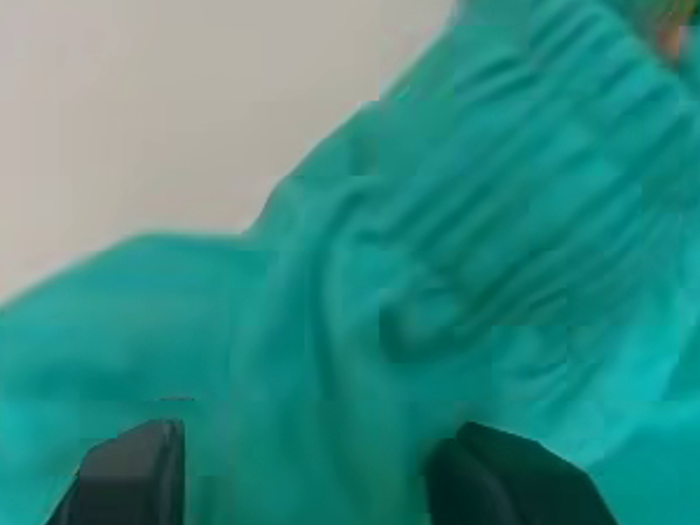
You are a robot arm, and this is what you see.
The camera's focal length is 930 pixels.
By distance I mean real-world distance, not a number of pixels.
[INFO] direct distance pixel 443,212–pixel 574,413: 30mm
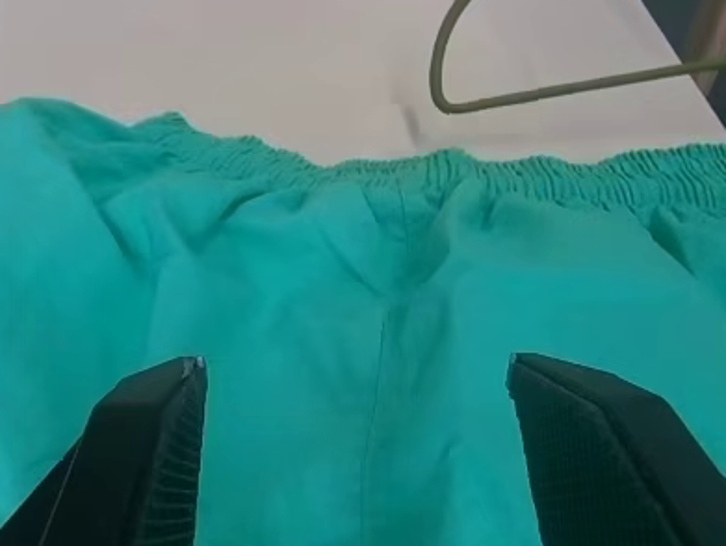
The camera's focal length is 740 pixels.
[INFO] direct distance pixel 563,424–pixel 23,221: 154mm
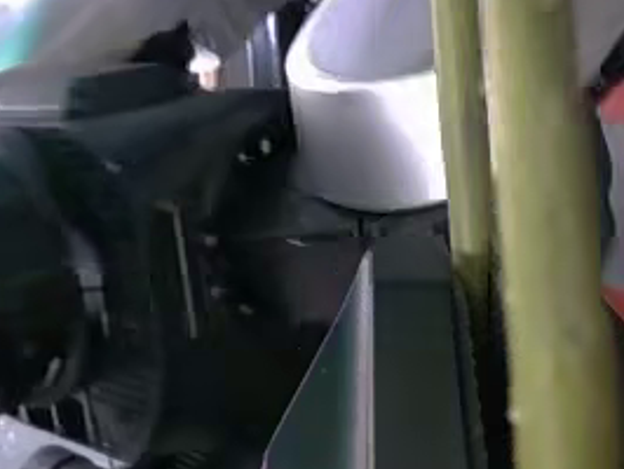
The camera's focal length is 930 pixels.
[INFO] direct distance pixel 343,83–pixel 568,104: 186mm
